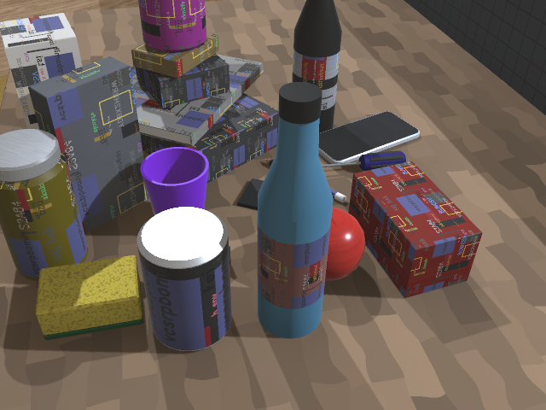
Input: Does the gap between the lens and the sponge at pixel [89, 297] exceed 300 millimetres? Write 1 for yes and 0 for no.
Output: 1
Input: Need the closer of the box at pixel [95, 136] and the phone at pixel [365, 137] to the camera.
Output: the box
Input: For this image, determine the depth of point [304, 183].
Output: 427 millimetres
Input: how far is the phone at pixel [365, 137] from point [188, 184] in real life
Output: 295 millimetres
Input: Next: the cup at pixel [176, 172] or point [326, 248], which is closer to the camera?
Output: point [326, 248]
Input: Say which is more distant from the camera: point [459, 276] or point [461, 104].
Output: point [461, 104]
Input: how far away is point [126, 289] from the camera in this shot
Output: 514 millimetres
